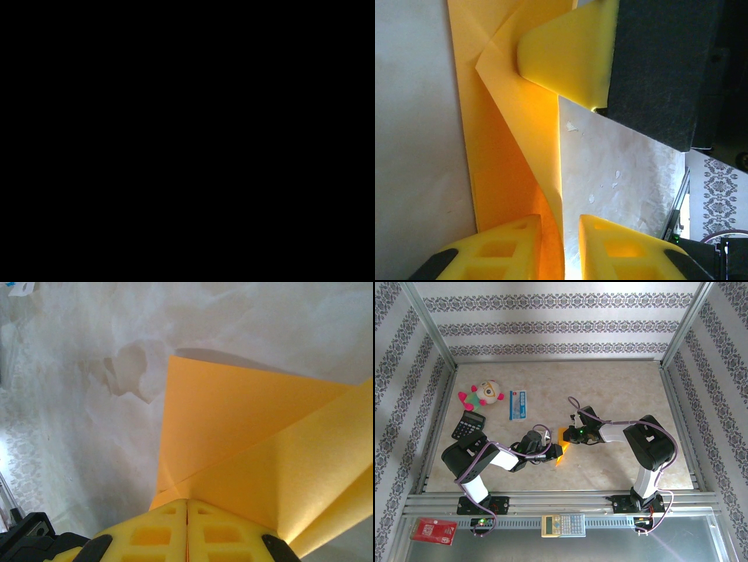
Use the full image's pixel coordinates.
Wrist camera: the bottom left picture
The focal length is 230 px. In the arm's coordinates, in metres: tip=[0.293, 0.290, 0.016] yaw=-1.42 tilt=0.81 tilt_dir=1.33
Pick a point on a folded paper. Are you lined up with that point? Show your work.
Folded paper: at (245, 433)
Going straight down, the gripper lands at: (197, 505)
Gap right in the picture ≈ 0.024 m
Gap up in the picture ≈ 0.035 m
Picture right, in the arm's axes = (cos(yaw), sin(yaw)) = (cos(-1.42), sin(-1.42)) = (0.150, -0.989)
Picture up, in the arm's axes = (-sin(yaw), cos(yaw)) = (0.989, 0.150)
Move = gap right × picture right + gap up × picture up = 0.024 × (0.150, -0.989) + 0.035 × (0.989, 0.150) = (0.038, -0.018) m
Target = tip + move = (0.293, 0.290) + (0.038, -0.018) = (0.331, 0.272) m
Length of the move = √(0.038² + (-0.018)²) = 0.042 m
Lined up (within 0.02 m)? 0.042 ≥ 0.02, so no
